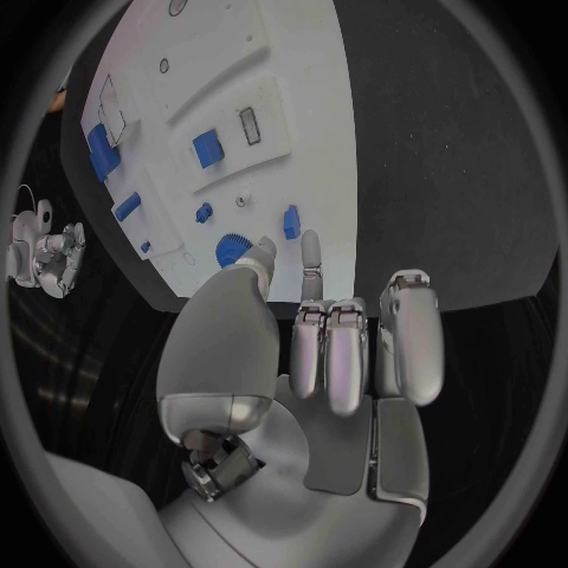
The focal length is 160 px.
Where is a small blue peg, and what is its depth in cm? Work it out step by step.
Location: (291, 220)
Opposite edges: (291, 205), (291, 239)
Span in pixels = 239 - 205 = 34 px
Real span ≈ 2.7 cm
Distance from the camera = focal length * real span / span in pixels = 160 * 2.7 / 34 = 12.7 cm
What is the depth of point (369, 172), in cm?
10.9
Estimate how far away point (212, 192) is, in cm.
14.7
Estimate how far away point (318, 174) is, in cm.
11.8
